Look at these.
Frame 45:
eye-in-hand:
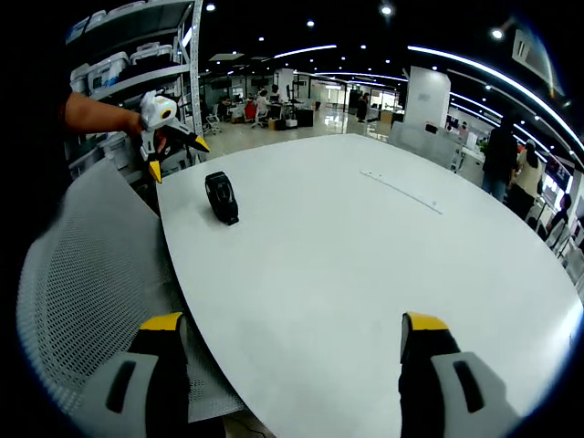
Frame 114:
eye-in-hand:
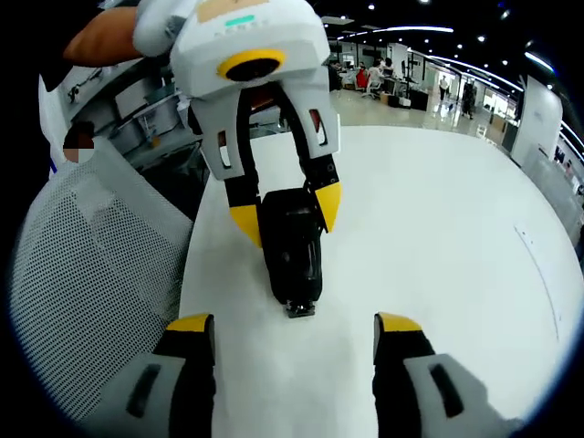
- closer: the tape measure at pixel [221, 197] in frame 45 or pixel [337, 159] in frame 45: the tape measure at pixel [221, 197] in frame 45
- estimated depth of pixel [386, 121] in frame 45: 436cm
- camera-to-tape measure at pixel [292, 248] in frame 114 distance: 14cm
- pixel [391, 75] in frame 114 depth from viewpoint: 314cm
